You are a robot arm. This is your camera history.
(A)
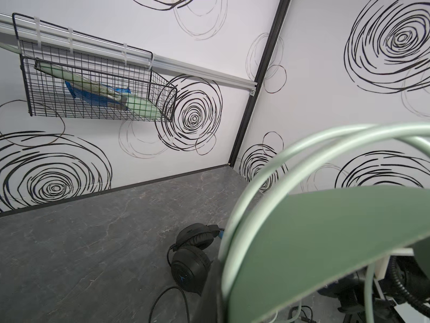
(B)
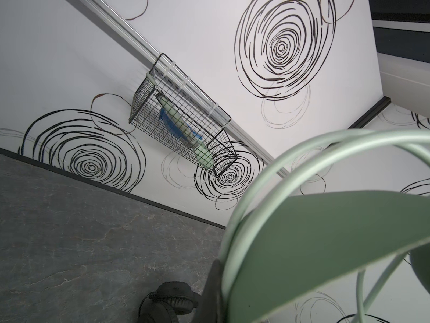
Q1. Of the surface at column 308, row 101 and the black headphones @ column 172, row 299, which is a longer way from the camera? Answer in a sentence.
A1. For the surface at column 308, row 101 versus the black headphones @ column 172, row 299, the deeper object is the surface at column 308, row 101.

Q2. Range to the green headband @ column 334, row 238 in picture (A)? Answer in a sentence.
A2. The green headband @ column 334, row 238 in picture (A) lies at roughly 5.6 cm from the camera.

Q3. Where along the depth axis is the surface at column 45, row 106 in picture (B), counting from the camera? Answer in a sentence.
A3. The distance between the camera and the surface at column 45, row 106 in picture (B) comes out to 49.8 cm.

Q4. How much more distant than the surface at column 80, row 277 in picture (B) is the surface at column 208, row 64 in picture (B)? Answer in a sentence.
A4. The range offset of the surface at column 208, row 64 in picture (B) beyond the surface at column 80, row 277 in picture (B) is 10.7 cm.

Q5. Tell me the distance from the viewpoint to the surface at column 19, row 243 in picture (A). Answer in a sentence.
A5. The surface at column 19, row 243 in picture (A) lies at roughly 44.9 cm from the camera.

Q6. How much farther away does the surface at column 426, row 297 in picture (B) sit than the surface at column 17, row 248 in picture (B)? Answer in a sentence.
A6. The depth of the surface at column 426, row 297 in picture (B) minus the depth of the surface at column 17, row 248 in picture (B) comes out to 9.1 cm.

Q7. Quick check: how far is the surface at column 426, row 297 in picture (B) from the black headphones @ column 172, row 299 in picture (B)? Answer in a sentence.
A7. From the surface at column 426, row 297 in picture (B) to the black headphones @ column 172, row 299 in picture (B) it is 71.3 cm.

